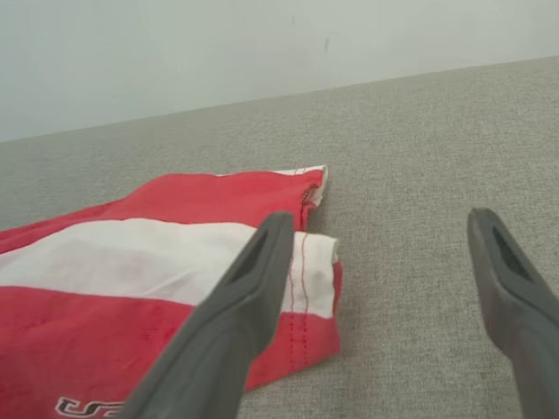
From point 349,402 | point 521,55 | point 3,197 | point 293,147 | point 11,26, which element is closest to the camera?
point 349,402

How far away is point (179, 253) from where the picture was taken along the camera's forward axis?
0.182 meters

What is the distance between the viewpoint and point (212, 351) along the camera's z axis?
0.077 m

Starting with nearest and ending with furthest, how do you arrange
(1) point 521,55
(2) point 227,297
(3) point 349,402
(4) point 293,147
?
(2) point 227,297
(3) point 349,402
(4) point 293,147
(1) point 521,55

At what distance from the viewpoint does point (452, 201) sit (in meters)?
0.221

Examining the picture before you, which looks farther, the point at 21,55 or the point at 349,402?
the point at 21,55

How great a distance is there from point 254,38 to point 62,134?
0.262 m

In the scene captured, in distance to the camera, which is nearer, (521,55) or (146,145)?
(146,145)

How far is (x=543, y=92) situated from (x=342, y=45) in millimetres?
343

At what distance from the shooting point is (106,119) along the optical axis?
75.5 centimetres

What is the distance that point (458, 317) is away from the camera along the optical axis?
0.552 ft

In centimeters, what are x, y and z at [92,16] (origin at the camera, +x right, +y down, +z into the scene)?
(-24.5, -26.2, 66.6)

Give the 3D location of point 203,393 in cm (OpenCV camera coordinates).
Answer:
(-1.1, 2.8, 7.0)

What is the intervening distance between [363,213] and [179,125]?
0.254 meters

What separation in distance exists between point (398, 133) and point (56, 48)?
0.594 meters

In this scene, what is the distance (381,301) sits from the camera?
188 mm

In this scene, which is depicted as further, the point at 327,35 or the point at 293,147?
the point at 327,35

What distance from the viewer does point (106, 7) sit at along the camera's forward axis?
0.653 metres

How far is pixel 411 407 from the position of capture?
150 millimetres

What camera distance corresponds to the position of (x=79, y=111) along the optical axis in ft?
2.495

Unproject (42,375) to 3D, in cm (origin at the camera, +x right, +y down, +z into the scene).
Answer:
(-8.2, 5.9, 17.8)

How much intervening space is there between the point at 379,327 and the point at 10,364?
13.3cm

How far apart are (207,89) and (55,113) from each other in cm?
25.5
